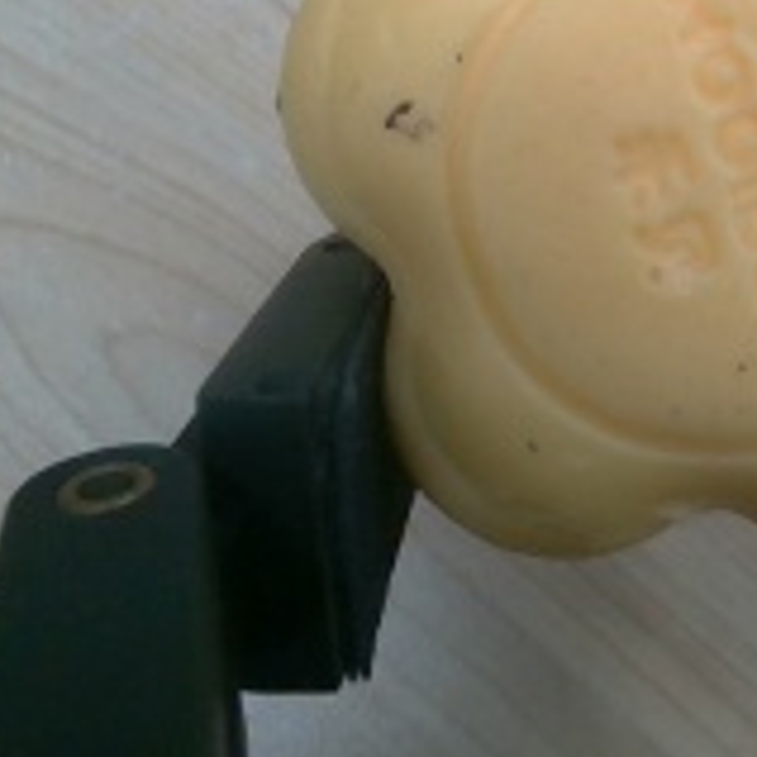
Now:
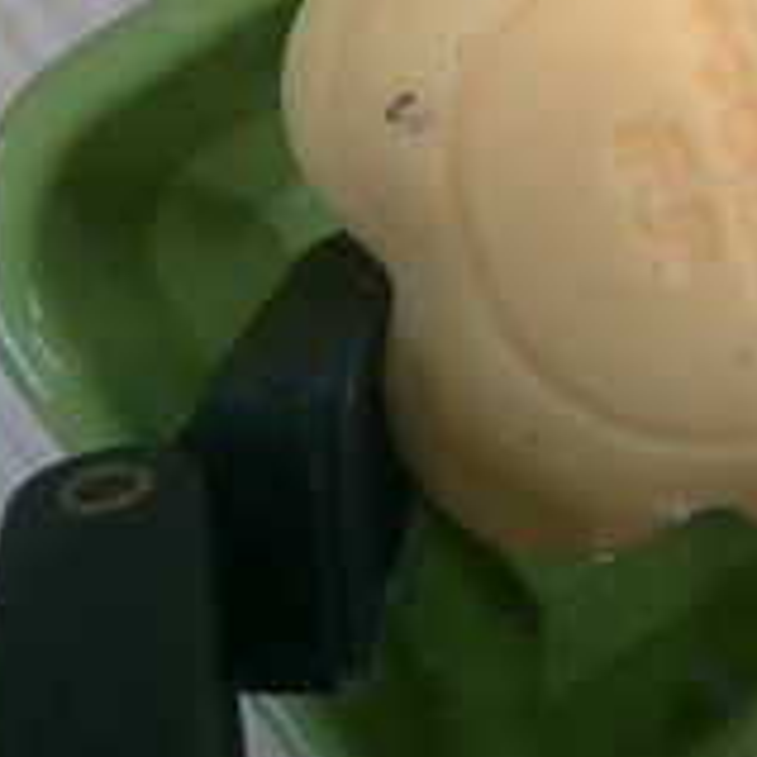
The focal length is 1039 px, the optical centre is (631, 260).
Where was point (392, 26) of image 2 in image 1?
moved
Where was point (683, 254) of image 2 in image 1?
moved
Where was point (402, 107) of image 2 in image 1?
moved
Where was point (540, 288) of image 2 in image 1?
moved
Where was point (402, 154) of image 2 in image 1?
moved
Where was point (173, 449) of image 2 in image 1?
on the gripper
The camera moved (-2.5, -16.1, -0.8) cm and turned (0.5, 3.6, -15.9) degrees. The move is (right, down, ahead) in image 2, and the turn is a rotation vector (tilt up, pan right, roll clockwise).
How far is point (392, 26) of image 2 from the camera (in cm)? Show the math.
Same point in image 1: it moved, so can't triangulate
Estimated depth ≈ 6.8 cm
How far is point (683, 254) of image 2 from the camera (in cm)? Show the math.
Same point in image 1: it moved, so can't triangulate
Estimated depth ≈ 6.7 cm
